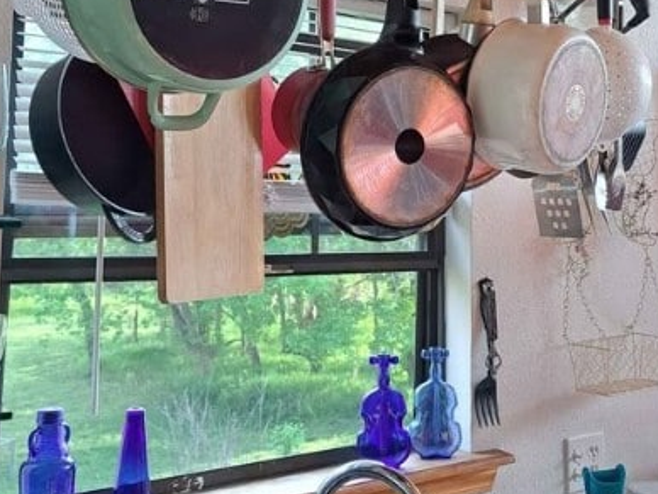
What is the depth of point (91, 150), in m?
1.073
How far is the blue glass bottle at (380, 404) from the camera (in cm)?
155.8
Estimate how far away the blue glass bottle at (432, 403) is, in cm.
160.7
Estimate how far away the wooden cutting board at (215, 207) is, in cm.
110.7
